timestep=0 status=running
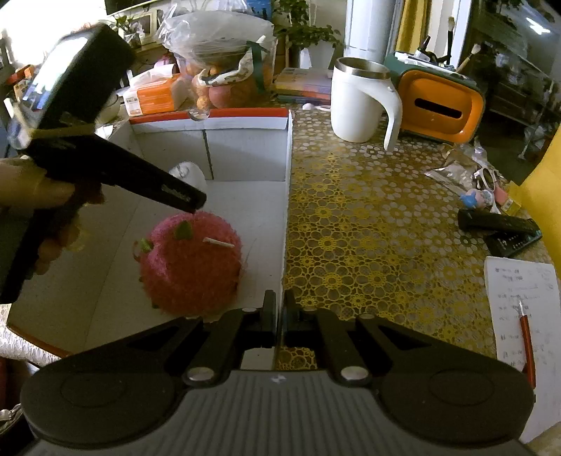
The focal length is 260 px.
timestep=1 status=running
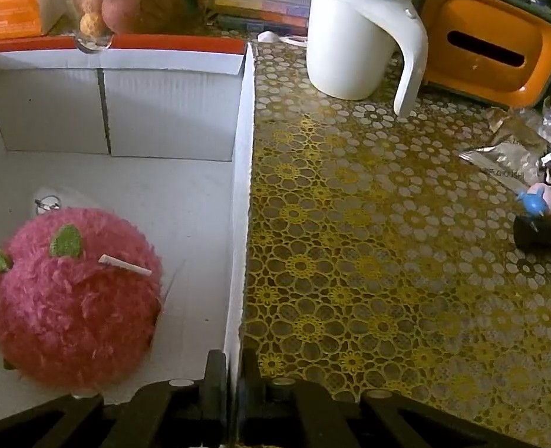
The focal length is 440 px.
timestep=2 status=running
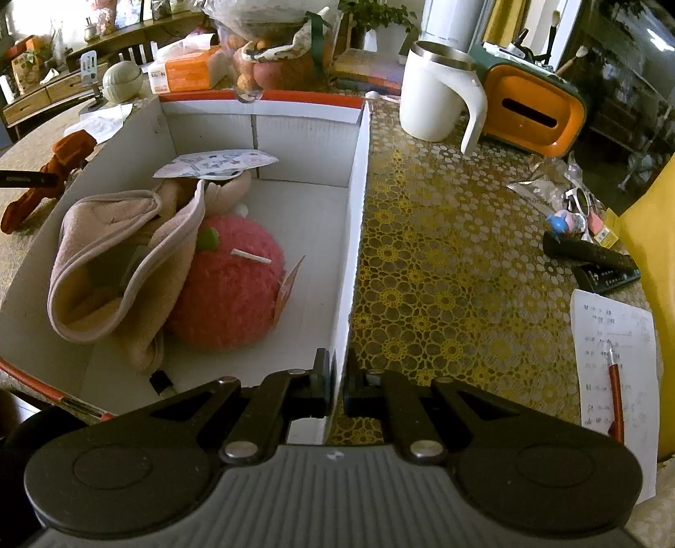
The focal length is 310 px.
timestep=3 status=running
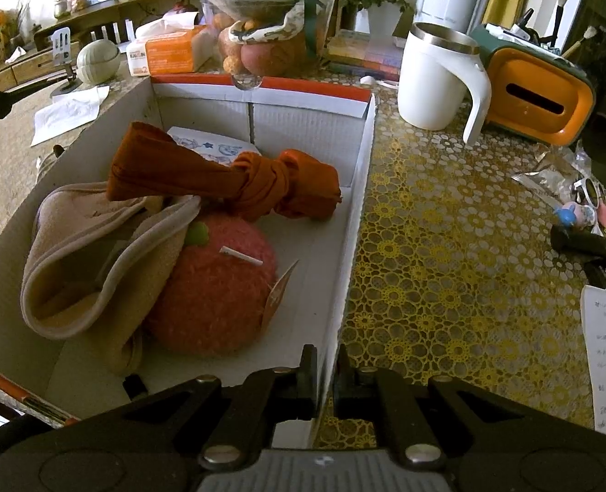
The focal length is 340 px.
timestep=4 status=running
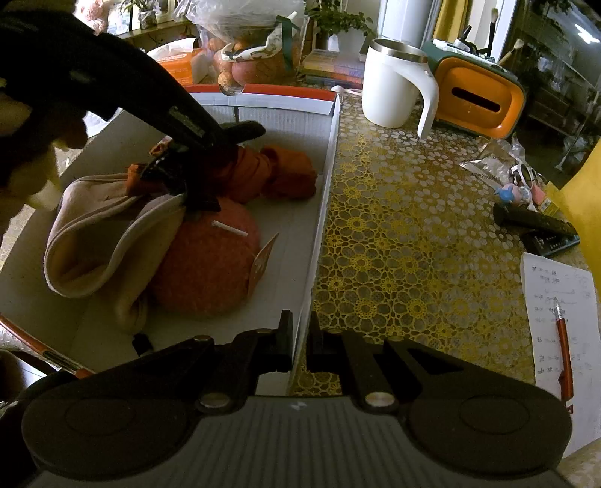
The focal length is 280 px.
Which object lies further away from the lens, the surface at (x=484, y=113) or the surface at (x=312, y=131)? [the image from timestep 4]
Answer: surface at (x=484, y=113)
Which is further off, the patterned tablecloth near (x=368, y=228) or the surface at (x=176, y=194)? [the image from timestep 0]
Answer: patterned tablecloth near (x=368, y=228)
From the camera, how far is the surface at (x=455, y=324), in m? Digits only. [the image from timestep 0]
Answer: 0.217
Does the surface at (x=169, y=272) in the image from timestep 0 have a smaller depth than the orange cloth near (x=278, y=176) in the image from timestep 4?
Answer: Yes
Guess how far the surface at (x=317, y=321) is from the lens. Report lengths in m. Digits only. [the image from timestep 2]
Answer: 0.236
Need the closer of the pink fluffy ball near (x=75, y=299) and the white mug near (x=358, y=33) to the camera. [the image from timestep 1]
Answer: pink fluffy ball
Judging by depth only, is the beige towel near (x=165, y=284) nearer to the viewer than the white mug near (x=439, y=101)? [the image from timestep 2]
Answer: Yes
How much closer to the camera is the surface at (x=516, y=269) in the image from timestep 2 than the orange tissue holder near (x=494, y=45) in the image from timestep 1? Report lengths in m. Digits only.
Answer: 0.126
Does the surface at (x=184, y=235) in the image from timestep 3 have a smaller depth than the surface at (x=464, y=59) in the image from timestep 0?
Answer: Yes
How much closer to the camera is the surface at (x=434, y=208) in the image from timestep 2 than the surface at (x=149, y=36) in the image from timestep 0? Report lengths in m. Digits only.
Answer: 0.951
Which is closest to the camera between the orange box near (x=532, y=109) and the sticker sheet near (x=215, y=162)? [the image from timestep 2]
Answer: sticker sheet
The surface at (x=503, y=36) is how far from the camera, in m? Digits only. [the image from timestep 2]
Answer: 0.976
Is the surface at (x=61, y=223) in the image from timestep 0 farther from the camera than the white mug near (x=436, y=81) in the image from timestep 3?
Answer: No
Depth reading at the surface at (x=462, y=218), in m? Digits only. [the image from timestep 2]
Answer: 0.319
